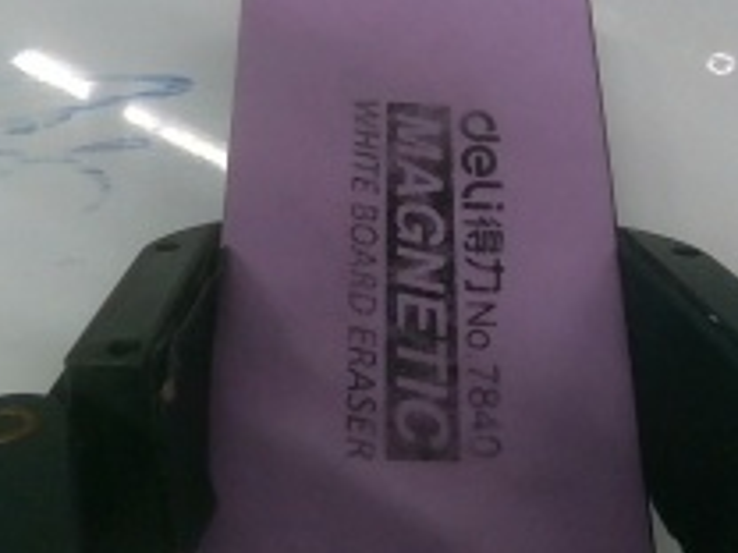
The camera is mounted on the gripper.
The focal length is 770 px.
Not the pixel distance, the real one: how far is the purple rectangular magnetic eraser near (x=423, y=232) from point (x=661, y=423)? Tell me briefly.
Estimated: 0.031 m.

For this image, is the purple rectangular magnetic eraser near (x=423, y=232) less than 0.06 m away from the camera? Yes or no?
no

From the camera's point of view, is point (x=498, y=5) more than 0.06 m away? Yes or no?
yes

